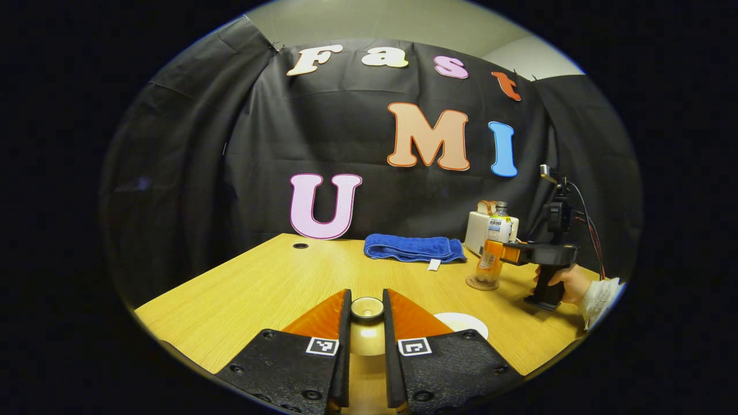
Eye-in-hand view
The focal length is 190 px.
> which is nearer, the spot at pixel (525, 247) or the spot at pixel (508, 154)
the spot at pixel (525, 247)
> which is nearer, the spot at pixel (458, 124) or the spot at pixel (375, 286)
the spot at pixel (375, 286)
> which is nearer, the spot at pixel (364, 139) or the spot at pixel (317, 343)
the spot at pixel (317, 343)
